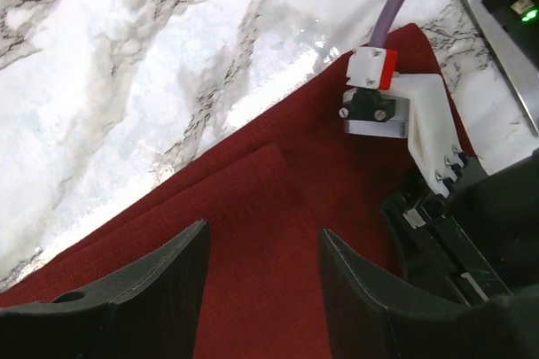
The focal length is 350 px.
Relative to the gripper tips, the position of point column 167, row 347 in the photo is lower.
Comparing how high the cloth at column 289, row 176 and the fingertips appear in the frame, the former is higher.
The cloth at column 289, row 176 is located 7.7 centimetres from the end effector's fingertips.
